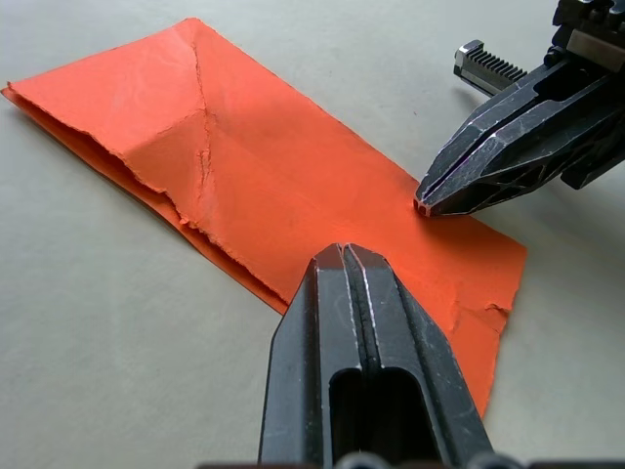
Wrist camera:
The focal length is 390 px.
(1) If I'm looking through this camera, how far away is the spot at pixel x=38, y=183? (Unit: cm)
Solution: The camera is 9.8 cm from the spot at pixel x=38, y=183.
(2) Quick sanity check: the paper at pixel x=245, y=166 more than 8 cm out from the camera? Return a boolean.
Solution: true
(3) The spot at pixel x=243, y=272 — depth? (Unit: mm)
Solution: The depth is 100 mm.
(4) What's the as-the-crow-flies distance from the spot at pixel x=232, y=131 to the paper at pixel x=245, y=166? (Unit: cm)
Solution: Estimated: 1.4 cm.
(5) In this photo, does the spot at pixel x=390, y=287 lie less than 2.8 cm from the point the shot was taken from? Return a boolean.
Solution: false
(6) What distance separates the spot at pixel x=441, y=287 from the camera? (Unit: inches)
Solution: It's 4.7 in away.
